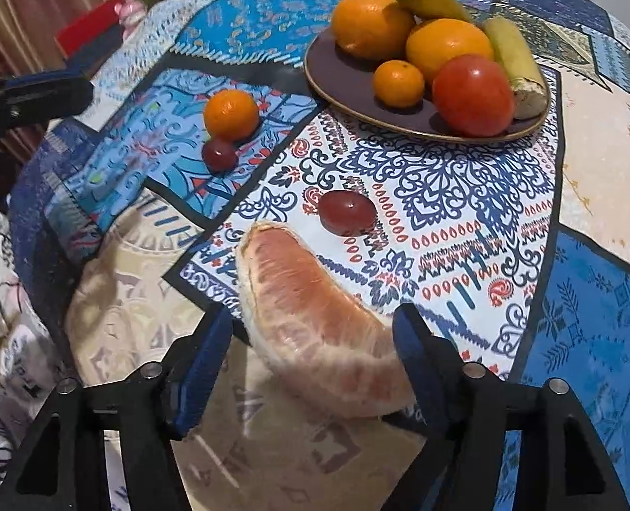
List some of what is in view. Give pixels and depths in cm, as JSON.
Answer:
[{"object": "loose tangerine", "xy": [231, 114], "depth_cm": 17.3}, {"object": "pomelo segment", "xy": [319, 324], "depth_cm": 11.5}, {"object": "brown plate", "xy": [349, 84], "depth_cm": 19.6}]

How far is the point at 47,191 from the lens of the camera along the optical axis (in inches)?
8.41

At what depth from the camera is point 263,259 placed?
5.26 inches

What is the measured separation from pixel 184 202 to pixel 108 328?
0.09 m

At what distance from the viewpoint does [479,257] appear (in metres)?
0.14

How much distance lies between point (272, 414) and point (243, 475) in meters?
0.03

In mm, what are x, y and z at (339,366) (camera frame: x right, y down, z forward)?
(9, 39, 105)

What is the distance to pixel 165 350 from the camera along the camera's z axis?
0.12m

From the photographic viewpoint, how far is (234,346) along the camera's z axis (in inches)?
5.09

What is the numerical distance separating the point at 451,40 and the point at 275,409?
0.22 m

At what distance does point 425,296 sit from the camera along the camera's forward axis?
0.13m

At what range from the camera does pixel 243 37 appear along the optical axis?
0.26 metres

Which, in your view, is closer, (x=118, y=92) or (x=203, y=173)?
(x=203, y=173)

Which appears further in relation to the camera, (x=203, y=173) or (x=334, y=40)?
(x=334, y=40)

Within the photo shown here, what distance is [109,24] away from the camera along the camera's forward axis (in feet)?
1.98

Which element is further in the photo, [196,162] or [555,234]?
[196,162]

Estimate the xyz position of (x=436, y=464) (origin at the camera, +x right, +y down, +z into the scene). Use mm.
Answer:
(50, 88, 100)

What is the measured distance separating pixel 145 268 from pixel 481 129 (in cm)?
19.5
